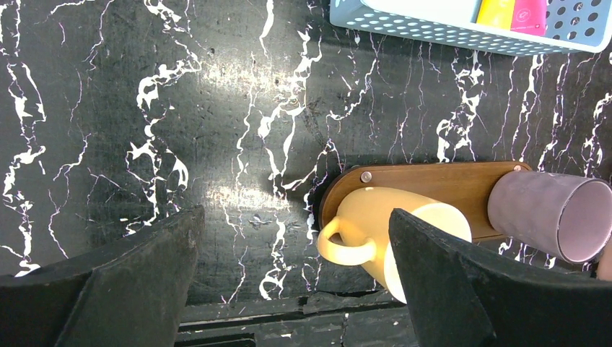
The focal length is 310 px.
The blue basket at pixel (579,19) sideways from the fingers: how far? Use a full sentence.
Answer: Lining my fingers up with the blue basket at pixel (579,19) takes a sideways move of 30.3 cm right.
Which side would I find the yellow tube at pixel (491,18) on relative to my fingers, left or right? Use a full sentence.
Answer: With respect to the fingers, the yellow tube at pixel (491,18) is located on the right.
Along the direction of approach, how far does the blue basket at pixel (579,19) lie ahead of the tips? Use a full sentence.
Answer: The along-axis distance from the fingertips to the blue basket at pixel (579,19) works out to 26.2 cm.
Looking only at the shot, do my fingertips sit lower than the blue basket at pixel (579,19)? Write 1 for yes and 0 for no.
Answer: 1.
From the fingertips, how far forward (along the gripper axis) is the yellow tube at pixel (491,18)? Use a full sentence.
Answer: The remaining forward travel before the fingers are even with the yellow tube at pixel (491,18) is 27.3 cm.
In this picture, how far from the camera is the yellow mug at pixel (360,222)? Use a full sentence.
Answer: The yellow mug at pixel (360,222) is at a depth of 25.3 cm.
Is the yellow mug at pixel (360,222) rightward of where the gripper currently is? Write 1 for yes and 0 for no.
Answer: 1
